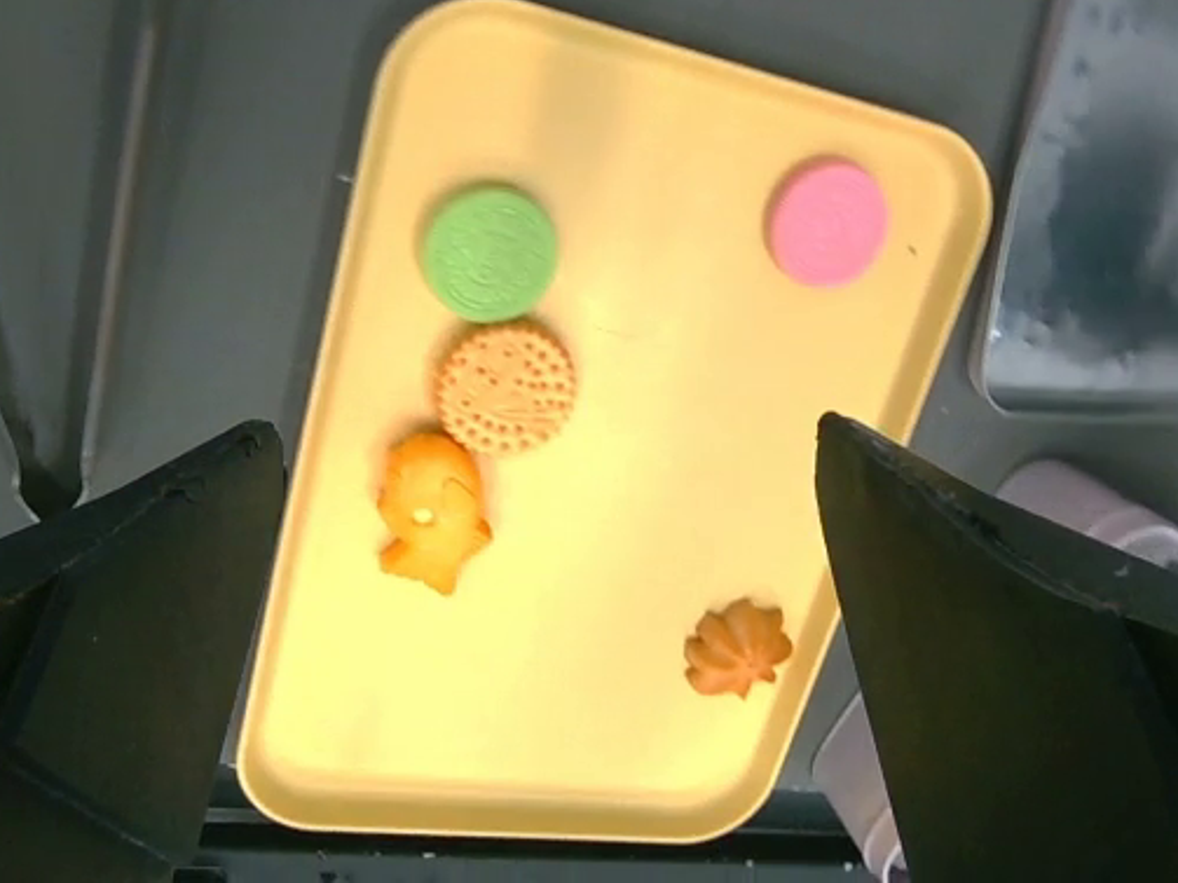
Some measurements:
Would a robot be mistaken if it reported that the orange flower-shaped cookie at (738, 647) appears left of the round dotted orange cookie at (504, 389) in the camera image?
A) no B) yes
B

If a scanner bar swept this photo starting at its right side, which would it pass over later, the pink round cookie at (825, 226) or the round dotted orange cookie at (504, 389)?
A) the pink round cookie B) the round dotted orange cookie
B

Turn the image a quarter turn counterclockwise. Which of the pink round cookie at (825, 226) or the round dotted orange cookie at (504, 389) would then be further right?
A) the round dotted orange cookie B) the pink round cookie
A

